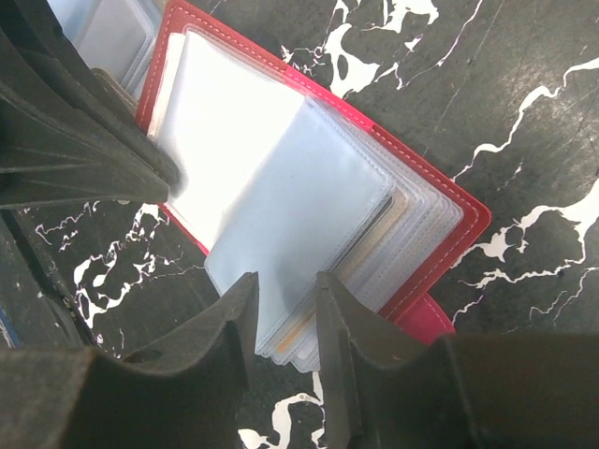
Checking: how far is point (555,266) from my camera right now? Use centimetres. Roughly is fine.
Around 14cm.
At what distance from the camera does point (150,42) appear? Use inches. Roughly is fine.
Somewhere near 7in.
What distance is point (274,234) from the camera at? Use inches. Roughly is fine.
That's 7in.
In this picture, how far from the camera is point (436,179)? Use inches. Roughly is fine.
It's about 6in away.
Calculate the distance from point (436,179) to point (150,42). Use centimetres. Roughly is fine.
I get 14cm.
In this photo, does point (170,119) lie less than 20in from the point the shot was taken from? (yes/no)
Yes.
